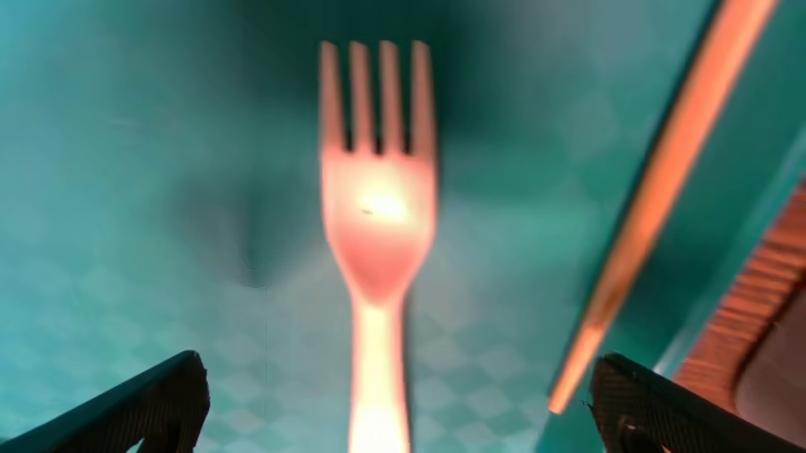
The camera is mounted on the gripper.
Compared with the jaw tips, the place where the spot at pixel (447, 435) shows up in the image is lower.
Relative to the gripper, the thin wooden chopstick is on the right.
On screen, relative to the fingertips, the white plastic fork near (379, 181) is higher.
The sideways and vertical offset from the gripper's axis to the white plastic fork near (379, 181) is 0.004 metres left and 0.042 metres up.
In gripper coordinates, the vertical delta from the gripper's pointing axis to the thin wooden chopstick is 0.052 metres up.
